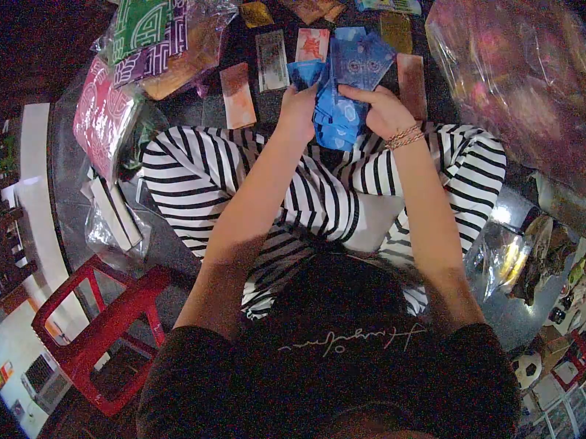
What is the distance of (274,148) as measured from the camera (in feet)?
0.99

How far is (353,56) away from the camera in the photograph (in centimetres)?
27.7

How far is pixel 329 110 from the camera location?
11.99 inches

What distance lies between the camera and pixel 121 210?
57.4cm

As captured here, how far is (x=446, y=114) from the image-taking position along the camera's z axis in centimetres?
37.6

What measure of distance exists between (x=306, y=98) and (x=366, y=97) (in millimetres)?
90

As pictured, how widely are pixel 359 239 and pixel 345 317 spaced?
134 mm

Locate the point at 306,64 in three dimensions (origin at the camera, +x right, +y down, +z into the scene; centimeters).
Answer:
(1.9, -24.9, 29.8)

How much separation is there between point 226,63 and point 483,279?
71.4cm

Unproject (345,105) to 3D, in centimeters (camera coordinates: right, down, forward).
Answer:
(7.7, -17.3, 30.5)

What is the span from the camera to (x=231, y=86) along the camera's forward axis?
0.42 m

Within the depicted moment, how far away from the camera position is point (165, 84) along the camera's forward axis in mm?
353

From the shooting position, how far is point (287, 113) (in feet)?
0.98

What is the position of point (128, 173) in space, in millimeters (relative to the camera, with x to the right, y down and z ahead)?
(-511, -144, 553)

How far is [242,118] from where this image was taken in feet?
1.47
